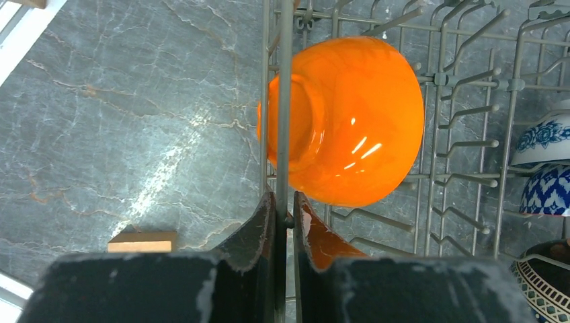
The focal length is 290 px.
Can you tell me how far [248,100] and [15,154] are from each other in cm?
19.7

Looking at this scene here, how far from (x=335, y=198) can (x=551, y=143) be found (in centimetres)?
24.5

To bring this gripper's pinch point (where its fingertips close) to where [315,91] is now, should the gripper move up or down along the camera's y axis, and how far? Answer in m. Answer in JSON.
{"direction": "up", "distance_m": 0.056}

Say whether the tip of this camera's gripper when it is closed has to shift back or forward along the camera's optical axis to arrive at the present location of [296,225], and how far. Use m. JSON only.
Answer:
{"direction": "back", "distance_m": 0.051}

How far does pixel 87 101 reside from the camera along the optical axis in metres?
0.24

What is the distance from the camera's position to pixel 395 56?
0.16 meters

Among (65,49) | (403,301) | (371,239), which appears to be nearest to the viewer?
(403,301)

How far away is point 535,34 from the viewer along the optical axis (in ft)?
1.06

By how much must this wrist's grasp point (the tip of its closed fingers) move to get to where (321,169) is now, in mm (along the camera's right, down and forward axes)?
(20, -14, 14)

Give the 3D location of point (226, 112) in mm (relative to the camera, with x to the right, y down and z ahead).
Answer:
(-58, -46, 266)

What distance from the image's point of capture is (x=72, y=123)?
0.24 m

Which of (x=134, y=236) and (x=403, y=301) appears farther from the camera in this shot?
(x=134, y=236)

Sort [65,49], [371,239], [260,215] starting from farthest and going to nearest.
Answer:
[371,239] → [65,49] → [260,215]

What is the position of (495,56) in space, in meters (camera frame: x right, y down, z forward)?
(0.223, -0.115, 0.312)

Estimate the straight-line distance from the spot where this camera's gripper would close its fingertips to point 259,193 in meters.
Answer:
0.13

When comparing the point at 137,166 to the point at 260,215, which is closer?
the point at 260,215

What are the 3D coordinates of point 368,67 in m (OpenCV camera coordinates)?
(0.044, -0.053, 0.161)

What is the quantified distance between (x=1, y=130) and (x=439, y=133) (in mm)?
400

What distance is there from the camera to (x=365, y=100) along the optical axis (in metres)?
0.16

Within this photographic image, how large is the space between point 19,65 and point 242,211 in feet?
0.72

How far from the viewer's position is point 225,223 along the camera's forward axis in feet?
0.91

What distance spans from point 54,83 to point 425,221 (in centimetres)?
37.5

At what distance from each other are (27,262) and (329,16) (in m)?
0.34

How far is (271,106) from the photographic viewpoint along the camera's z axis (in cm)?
16.3

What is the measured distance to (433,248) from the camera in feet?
1.06

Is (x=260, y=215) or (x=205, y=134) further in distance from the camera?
(x=205, y=134)

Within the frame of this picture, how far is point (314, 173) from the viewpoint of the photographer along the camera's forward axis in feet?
0.54
